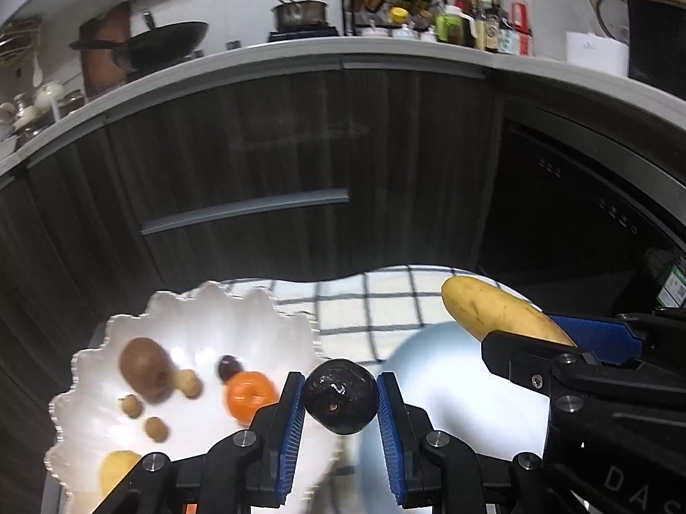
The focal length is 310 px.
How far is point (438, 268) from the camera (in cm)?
42.0
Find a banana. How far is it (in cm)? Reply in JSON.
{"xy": [481, 308], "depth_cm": 12.9}
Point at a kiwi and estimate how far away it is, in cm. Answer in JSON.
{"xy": [144, 364], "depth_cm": 25.3}
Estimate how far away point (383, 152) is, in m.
0.692
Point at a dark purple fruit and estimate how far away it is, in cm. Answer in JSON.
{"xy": [339, 393], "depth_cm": 10.8}
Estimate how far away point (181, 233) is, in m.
0.766
